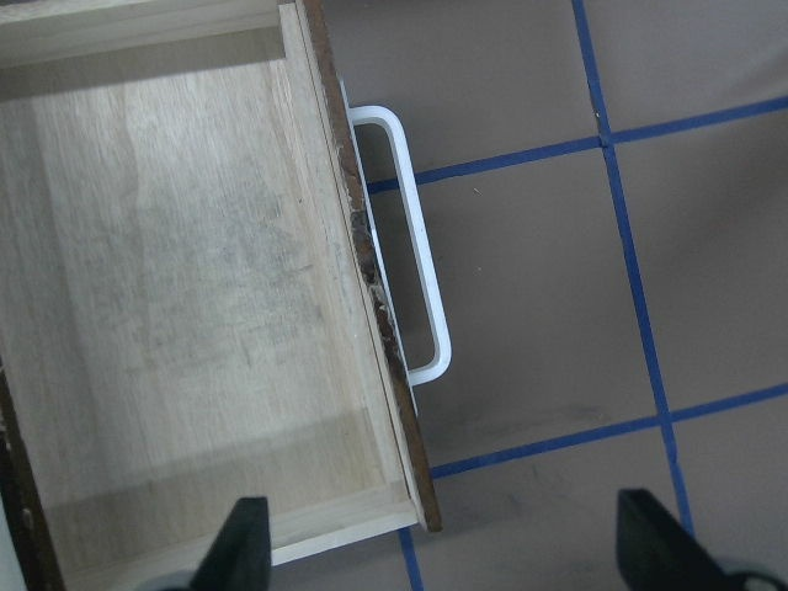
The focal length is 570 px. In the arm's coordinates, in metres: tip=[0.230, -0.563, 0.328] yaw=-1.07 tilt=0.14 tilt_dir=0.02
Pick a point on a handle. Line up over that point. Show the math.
Handle: pixel (362, 116)
Going straight down, the gripper lands at: (404, 409)
Error right in the picture ≈ -0.019 m
Error up in the picture ≈ 0.168 m
Picture right, in the arm's axes = (cos(yaw), sin(yaw)) = (cos(-1.07), sin(-1.07)) = (0.480, -0.877)
Picture up, in the arm's axes = (-sin(yaw), cos(yaw)) = (0.877, 0.480)
Move = error right · picture right + error up · picture up = -0.019 · (0.480, -0.877) + 0.168 · (0.877, 0.480) = (0.138, 0.097) m
Target = tip + move = (0.230, -0.563) + (0.138, 0.097) = (0.368, -0.466) m
Distance to move = √(0.138² + 0.097²) = 0.169 m
Lined up already (within 0.02 m)? 0.169 ≥ 0.02, so no
